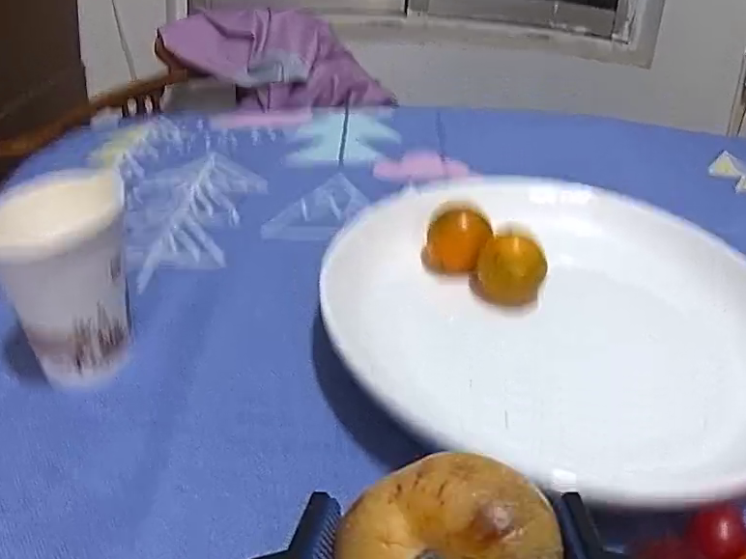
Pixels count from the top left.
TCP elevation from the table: 7 cm
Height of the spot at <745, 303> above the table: 2 cm
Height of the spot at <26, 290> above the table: 6 cm
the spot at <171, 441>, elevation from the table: 0 cm
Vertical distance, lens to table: 19 cm
